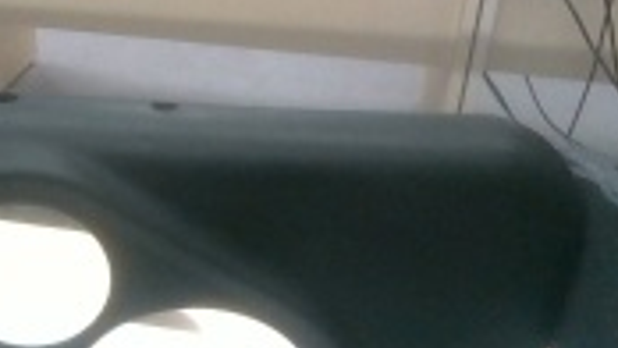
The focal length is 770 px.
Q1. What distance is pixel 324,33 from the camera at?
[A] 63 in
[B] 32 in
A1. [A]

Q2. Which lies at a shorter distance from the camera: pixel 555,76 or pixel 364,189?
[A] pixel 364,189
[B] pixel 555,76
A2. [A]

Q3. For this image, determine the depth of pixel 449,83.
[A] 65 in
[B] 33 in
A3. [A]

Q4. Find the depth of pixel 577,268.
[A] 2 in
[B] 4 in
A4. [B]

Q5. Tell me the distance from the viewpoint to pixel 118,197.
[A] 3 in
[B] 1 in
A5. [A]

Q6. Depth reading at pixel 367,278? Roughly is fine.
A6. 3 in

